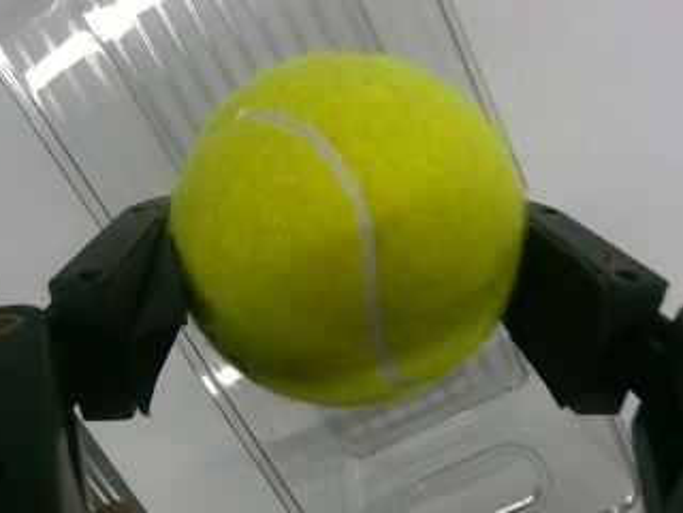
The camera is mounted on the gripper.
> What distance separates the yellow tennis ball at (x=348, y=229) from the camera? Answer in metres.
0.060 m
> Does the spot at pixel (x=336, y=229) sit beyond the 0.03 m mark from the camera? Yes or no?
yes
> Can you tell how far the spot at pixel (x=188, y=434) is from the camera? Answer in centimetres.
21.6 cm
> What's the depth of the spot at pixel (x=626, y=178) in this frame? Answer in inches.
7.7 in
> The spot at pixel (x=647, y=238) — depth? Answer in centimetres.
20.5 cm
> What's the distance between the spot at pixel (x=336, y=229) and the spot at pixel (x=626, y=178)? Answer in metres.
0.183 m
